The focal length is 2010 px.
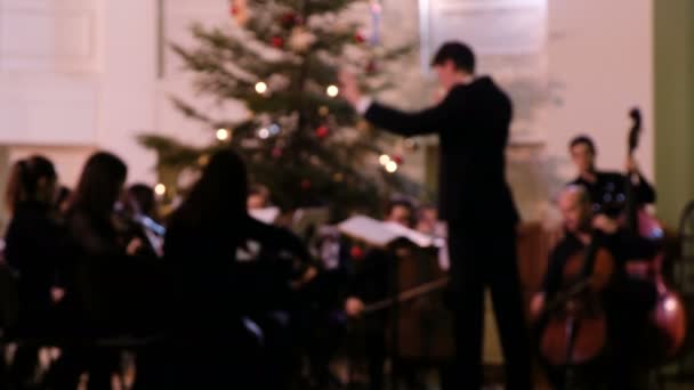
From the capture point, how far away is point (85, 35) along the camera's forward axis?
14.9 meters

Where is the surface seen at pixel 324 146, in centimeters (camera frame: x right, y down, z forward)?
(-13, -29, 1217)

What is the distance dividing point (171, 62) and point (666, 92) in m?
4.46

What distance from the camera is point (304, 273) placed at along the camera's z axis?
7.44 metres

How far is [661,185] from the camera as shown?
37.4 ft

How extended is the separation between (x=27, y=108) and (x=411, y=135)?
7112 mm

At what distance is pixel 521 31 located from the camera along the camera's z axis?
13495 millimetres

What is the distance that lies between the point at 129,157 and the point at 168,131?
0.34 meters

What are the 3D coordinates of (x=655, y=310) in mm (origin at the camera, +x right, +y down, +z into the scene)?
(1394, 523, 9097)

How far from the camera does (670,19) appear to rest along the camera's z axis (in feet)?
37.6

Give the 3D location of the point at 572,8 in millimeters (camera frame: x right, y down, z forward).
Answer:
(1463, -1211, 13074)

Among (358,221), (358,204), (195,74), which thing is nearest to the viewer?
(358,221)

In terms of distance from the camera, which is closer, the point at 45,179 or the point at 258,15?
the point at 45,179

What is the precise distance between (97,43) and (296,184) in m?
3.59

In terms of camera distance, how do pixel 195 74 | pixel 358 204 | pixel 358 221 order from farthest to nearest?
pixel 195 74 > pixel 358 204 > pixel 358 221

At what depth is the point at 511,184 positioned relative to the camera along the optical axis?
13.5m

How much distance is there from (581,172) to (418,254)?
3.15 feet

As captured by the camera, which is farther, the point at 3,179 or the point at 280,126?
the point at 3,179

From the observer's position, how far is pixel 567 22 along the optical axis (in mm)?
13099

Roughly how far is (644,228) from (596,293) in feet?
1.97

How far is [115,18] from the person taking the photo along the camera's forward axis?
14.6 meters

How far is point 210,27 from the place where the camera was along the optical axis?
14325mm

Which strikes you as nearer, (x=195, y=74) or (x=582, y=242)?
(x=582, y=242)
